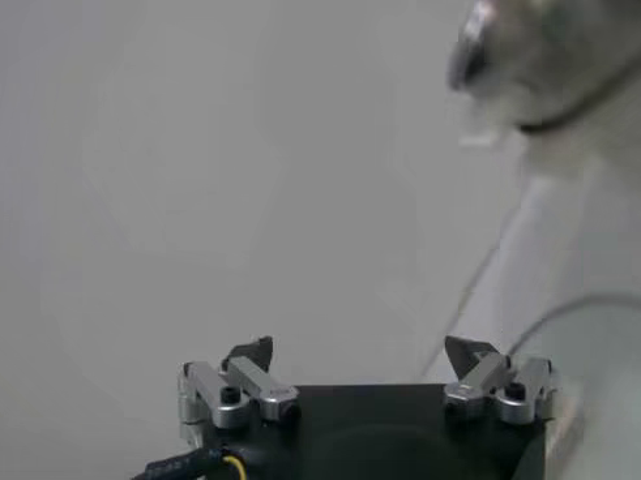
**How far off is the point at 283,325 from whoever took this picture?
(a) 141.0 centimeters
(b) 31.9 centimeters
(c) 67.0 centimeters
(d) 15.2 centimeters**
(c)

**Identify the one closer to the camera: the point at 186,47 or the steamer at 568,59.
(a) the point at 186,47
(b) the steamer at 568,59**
(b)

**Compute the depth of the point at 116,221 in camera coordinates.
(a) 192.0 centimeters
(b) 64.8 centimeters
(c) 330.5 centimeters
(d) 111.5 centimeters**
(b)

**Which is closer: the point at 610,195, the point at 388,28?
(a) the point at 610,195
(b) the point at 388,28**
(a)

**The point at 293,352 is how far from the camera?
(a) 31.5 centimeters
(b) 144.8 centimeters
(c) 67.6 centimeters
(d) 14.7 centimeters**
(c)

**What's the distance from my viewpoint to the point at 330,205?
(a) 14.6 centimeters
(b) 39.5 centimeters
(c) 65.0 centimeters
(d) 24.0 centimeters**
(c)

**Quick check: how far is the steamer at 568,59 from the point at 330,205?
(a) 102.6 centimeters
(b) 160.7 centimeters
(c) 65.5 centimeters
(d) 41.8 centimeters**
(d)

